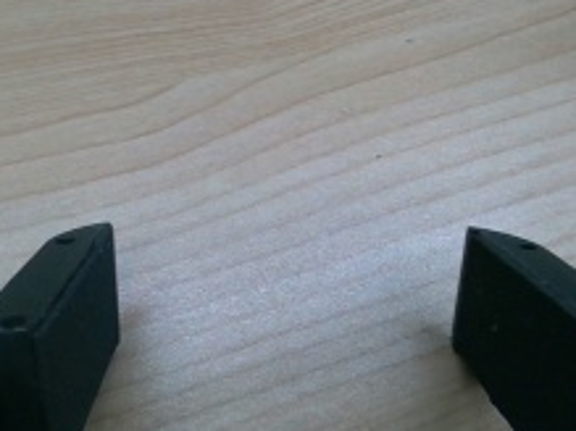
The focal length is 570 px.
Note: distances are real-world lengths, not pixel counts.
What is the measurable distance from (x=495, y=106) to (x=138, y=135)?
87 mm

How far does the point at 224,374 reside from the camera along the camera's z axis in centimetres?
10.4

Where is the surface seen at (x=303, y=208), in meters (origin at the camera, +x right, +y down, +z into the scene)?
(0.003, -0.001, 0.124)

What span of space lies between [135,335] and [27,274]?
1.44 inches

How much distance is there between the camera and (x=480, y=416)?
105 mm

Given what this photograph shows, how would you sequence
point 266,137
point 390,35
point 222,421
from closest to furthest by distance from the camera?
point 222,421
point 266,137
point 390,35

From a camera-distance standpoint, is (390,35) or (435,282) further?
(390,35)

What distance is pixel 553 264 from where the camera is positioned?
83 millimetres

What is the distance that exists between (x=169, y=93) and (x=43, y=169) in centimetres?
3.5

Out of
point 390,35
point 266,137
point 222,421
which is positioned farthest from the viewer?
point 390,35

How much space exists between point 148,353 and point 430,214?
6.6 cm

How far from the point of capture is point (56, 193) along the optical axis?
12.0 centimetres

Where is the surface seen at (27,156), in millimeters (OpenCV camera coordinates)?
(-59, -13, 124)

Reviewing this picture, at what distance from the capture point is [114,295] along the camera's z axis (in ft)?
0.297

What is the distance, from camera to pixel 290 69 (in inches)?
5.70

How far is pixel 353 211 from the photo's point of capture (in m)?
0.125

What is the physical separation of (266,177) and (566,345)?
0.072 m

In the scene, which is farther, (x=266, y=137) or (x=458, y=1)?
(x=458, y=1)

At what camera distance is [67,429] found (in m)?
0.068

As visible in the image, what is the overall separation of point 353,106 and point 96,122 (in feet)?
0.202

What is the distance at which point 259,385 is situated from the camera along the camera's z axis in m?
0.104

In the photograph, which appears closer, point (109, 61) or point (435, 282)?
point (435, 282)

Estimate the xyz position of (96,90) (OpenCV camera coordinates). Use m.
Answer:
(-0.047, -0.030, 0.135)
